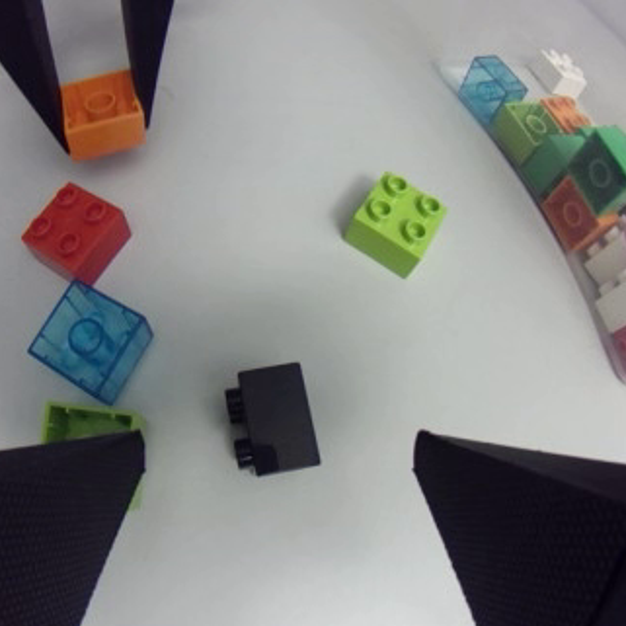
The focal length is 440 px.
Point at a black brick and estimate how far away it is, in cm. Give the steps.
Position in the image: (273, 418)
Endpoints: (262, 367), (279, 473)
Apparent size = √((279 - 262)² + (473 - 367)²) = 107 px
True size ≈ 3.1 cm
Distance = focal length · true size / apparent size = 440 · 3.1 / 107 = 12.7 cm
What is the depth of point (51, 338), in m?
0.137
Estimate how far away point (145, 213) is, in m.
0.179
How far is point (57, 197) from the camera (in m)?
0.154
